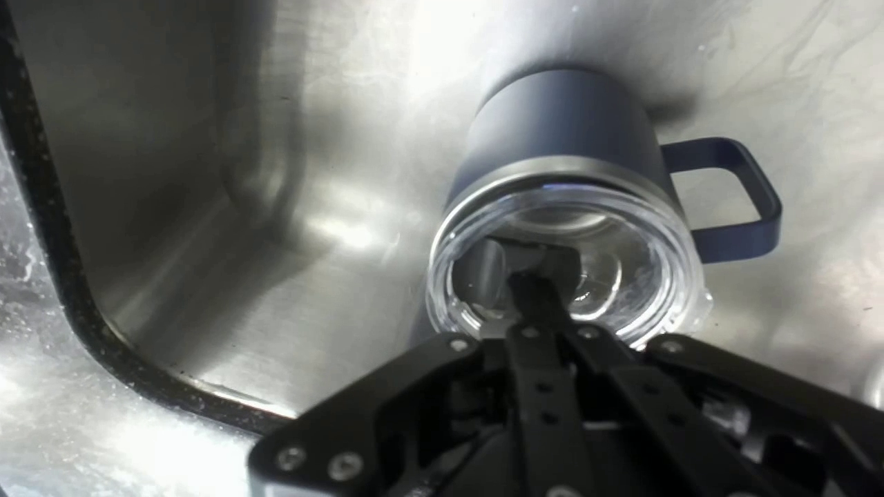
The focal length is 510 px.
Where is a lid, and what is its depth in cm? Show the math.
Position in the image: (572, 232)
Edge pixels: (433, 253), (701, 271)
Span in the image = √((701 − 433)² + (271 − 253)²) = 269 px
Actual span ≈ 8.7 cm
Depth = focal length × actual span ÷ span in the image = 510 × 8.7 ÷ 269 = 16.5 cm
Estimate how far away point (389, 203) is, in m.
0.283
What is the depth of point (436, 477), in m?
0.110
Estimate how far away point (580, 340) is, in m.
0.125
